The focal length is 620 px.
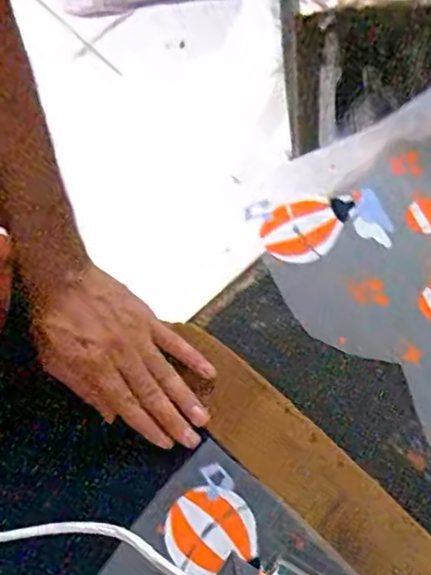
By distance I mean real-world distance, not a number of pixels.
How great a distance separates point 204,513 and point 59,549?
12.3 cm

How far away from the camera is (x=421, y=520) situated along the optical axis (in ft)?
1.493

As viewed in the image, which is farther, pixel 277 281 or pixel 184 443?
pixel 277 281

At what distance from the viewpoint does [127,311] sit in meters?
0.509

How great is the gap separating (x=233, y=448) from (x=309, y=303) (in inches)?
5.86

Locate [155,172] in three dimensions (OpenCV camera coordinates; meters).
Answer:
(-0.145, -0.275, 1.670)

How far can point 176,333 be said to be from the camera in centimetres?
52.5

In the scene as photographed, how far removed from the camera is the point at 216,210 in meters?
1.514

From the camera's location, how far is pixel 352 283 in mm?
555

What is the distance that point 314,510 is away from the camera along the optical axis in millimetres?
460

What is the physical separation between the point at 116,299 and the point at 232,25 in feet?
4.479

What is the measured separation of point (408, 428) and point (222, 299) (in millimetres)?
198

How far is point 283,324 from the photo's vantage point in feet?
1.780

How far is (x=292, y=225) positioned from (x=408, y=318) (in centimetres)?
13.7

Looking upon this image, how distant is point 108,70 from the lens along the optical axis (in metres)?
1.749

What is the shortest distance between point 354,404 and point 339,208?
19.0 centimetres

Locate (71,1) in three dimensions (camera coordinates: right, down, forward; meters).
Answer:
(-0.350, -0.696, 1.760)

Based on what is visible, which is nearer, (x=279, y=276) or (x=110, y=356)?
(x=110, y=356)

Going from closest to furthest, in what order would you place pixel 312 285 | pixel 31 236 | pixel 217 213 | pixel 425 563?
pixel 425 563, pixel 31 236, pixel 312 285, pixel 217 213

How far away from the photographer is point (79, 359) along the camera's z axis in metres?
0.487

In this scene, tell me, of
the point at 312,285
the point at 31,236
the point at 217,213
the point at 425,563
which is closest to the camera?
the point at 425,563

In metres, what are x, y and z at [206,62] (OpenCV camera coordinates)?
(-0.013, -0.547, 1.703)

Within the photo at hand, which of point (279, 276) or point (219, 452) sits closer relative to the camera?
point (219, 452)
